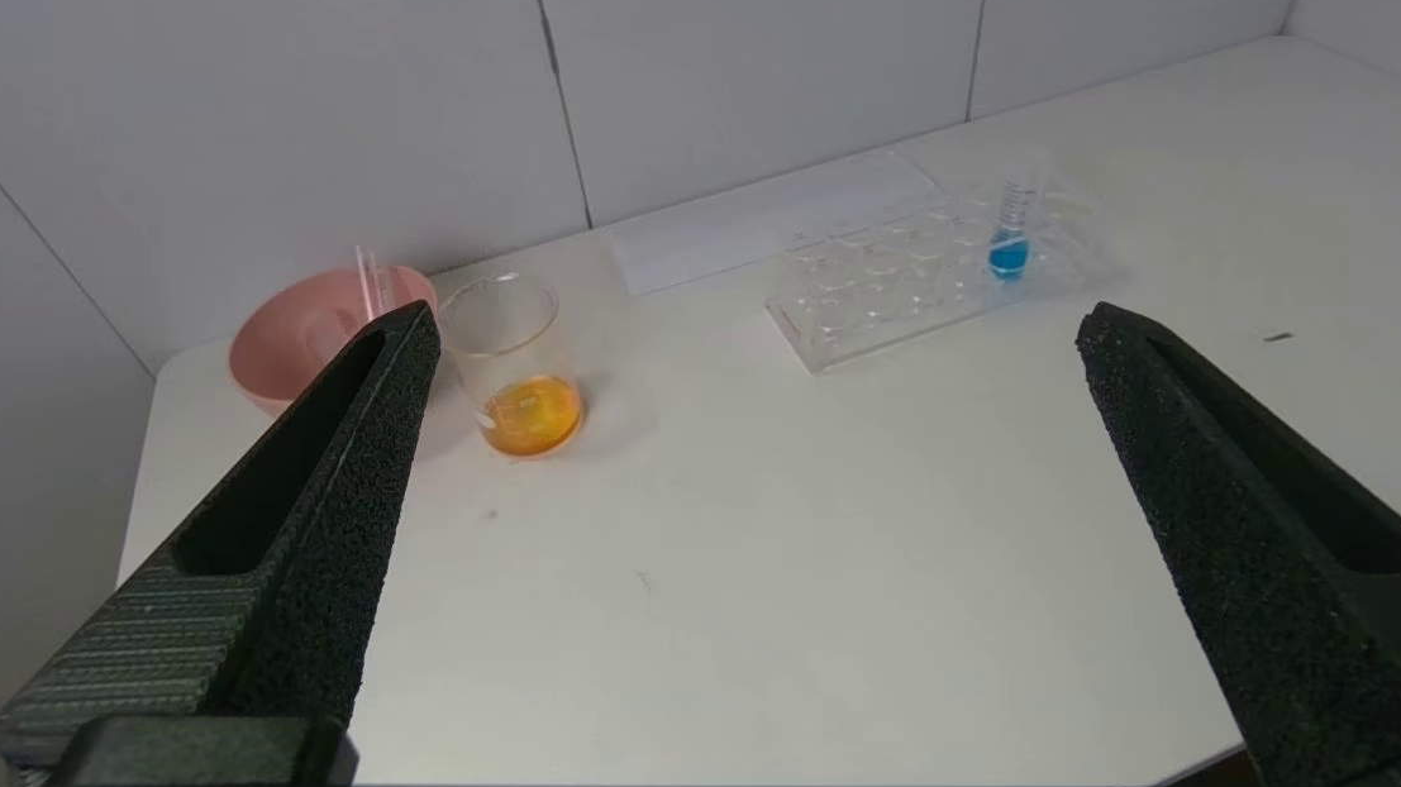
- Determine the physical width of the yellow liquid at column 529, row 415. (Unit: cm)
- 7.0 centimeters.
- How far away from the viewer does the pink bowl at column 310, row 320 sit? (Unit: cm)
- 62.9 centimeters.
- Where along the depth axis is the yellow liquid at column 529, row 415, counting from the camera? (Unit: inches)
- 21.9 inches.
